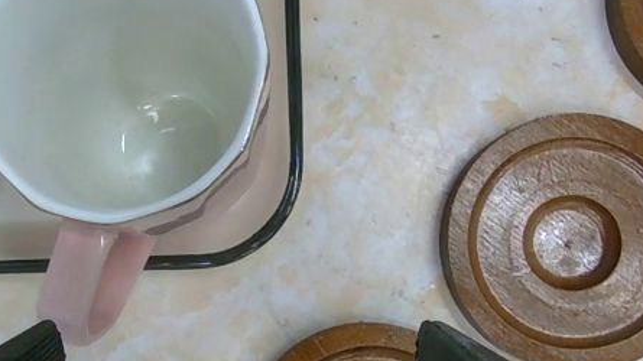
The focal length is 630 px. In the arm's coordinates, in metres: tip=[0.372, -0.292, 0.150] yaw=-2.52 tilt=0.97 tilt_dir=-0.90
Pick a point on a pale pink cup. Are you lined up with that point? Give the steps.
Pale pink cup: at (115, 70)
Where the gripper would land, going straight down: (262, 329)
Error right in the image ~ -0.052 m
Error up in the image ~ 0.097 m
Image right, in the arm's axes = (cos(yaw), sin(yaw)) = (cos(-2.52), sin(-2.52)) = (-0.813, -0.582)
Image up, in the arm's axes = (-sin(yaw), cos(yaw)) = (0.582, -0.813)
Move = error right * image right + error up * image up = -0.052 * (-0.813, -0.582) + 0.097 * (0.582, -0.813) = (0.099, -0.049) m
Goal = tip + move = (0.372, -0.292) + (0.099, -0.049) = (0.471, -0.341) m
Distance to move = sqrt(0.099**2 + (-0.049)**2) = 0.110 m
Lined up (within 0.02 m)? 0.110 >= 0.02, so no
